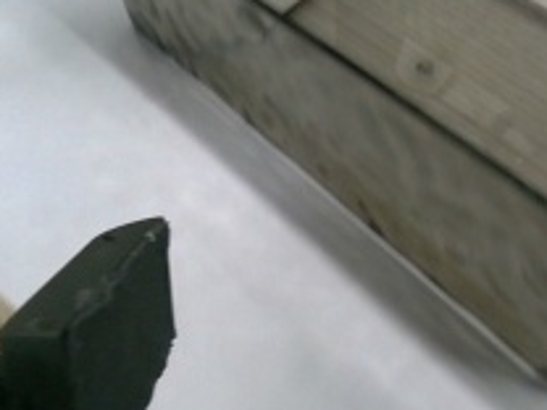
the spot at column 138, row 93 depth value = 266 mm
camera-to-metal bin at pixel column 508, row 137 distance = 227 mm
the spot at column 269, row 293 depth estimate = 205 mm
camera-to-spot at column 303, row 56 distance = 168 mm
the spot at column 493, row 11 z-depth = 267 mm
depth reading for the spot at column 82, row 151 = 252 mm
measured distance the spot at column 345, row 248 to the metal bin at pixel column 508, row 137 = 84 mm
